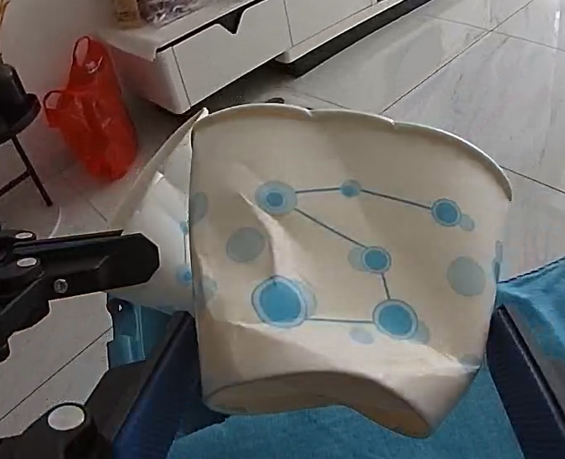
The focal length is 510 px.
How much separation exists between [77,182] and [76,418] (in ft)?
5.506

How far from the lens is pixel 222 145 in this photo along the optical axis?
11.8 cm

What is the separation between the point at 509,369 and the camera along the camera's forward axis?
3.71 inches

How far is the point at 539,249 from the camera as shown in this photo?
1.092 metres

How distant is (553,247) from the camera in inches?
42.84

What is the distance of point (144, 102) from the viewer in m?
1.772

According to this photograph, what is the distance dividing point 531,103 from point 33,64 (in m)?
1.657

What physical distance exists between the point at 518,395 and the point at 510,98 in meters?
1.682

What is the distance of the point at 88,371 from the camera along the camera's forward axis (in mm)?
1122

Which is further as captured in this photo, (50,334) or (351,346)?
(50,334)

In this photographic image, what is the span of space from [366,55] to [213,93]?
24.39 inches

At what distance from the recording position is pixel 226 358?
0.099 meters

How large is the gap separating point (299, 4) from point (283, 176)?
178.5 centimetres

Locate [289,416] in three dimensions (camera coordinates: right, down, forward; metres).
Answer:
(0.001, 0.065, 0.169)

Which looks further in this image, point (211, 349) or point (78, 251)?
point (78, 251)

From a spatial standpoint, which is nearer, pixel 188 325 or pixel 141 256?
pixel 188 325

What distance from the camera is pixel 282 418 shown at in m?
0.169

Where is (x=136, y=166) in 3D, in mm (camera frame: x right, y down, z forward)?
(-488, -201, 1632)

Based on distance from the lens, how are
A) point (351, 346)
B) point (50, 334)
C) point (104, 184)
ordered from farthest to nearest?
point (104, 184)
point (50, 334)
point (351, 346)

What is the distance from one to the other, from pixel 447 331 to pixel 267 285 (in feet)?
0.127

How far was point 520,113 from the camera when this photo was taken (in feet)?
4.810

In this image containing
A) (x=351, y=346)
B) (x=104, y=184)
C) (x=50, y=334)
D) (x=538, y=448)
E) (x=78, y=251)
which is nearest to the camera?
(x=538, y=448)

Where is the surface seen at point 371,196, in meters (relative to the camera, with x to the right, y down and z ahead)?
(0.019, -0.007, 0.111)
